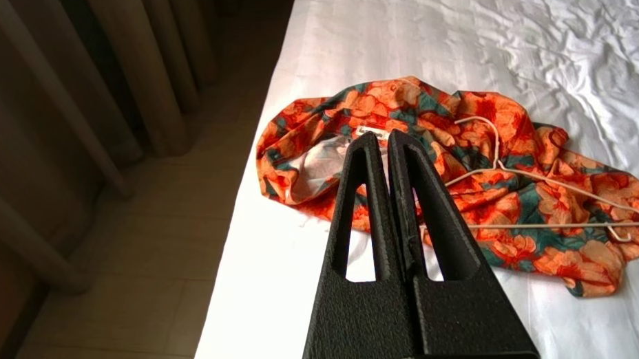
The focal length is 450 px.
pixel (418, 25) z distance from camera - 0.960 m
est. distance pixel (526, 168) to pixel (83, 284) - 1.203 m
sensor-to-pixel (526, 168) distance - 0.672 m
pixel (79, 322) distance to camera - 1.225 m
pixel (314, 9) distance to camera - 1.015 m
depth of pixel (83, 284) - 1.291 m
